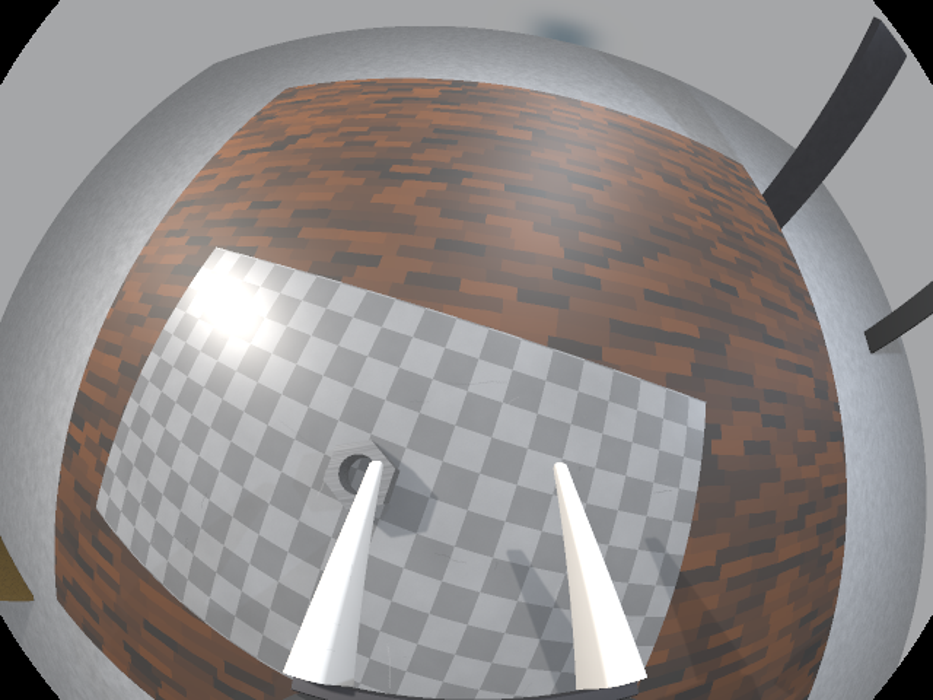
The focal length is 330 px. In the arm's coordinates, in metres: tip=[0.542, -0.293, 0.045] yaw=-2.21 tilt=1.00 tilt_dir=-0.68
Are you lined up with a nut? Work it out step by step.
Nut: at (344, 464)
Where the gripper would land, going straight down: (462, 474)
Error right in the picture: about -0.072 m
Error up in the picture: about 0.001 m
Picture right, in the arm's axes = (cos(yaw), sin(yaw)) = (cos(-2.21), sin(-2.21)) = (-0.597, -0.803)
Picture up, in the arm's axes = (-sin(yaw), cos(yaw)) = (0.803, -0.597)
Move = error right * picture right + error up * picture up = -0.072 * (-0.597, -0.803) + 0.001 * (0.803, -0.597) = (0.044, 0.057) m
New position = tip + move = (0.542, -0.293) + (0.044, 0.057) = (0.586, -0.236) m
Distance to move = sqrt(0.044^2 + 0.057^2) = 0.072 m
Lined up (within 0.02 m)? 0.072 >= 0.02, so no
